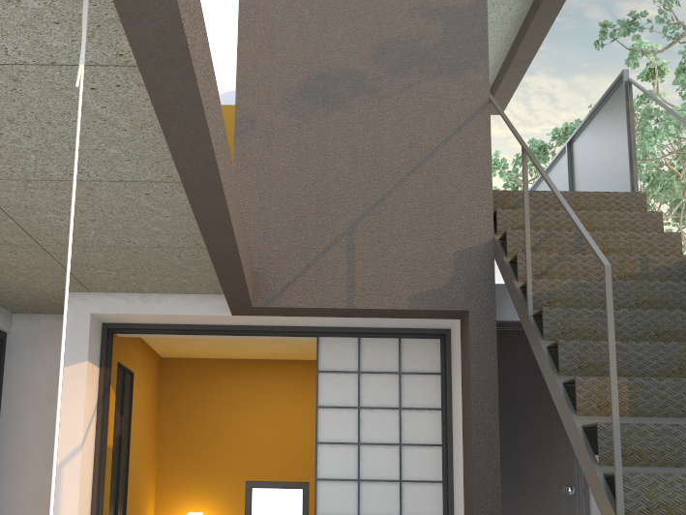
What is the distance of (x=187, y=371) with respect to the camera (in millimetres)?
8872

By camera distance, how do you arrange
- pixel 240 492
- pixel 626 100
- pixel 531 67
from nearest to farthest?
1. pixel 626 100
2. pixel 240 492
3. pixel 531 67

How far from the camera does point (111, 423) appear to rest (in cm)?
648

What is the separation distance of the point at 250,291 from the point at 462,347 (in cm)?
154

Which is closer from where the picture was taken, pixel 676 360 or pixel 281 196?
pixel 676 360

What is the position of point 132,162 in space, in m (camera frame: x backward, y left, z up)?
(-3.48, 0.86, 0.39)

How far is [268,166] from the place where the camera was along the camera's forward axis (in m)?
5.82

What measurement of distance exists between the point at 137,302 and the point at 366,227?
1.66m

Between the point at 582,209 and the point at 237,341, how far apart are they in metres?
3.34

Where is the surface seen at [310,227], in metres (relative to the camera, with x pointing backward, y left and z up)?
(-5.72, 0.22, 0.20)

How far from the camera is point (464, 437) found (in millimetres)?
5645

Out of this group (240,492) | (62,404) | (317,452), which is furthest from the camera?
(240,492)

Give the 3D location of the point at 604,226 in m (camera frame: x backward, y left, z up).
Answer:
(-5.85, -1.73, 0.20)

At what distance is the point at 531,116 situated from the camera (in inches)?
747

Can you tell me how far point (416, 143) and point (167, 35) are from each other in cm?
380

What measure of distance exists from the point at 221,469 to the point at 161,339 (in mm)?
1721

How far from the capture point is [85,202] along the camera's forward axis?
3.98 metres

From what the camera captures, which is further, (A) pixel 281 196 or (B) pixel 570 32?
(B) pixel 570 32

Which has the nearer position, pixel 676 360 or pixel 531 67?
pixel 676 360

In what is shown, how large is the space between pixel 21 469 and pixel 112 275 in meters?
2.02

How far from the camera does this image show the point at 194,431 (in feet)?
28.6

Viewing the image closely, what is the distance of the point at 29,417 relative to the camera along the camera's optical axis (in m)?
6.39

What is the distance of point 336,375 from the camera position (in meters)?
6.26
